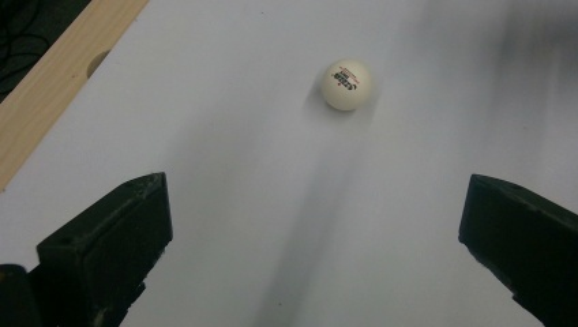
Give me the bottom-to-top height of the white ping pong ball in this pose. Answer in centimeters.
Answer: I'd say 4.1 cm.
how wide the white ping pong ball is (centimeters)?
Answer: Probably around 3.8 cm.
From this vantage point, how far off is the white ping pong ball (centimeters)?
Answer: 22.0 cm or so.
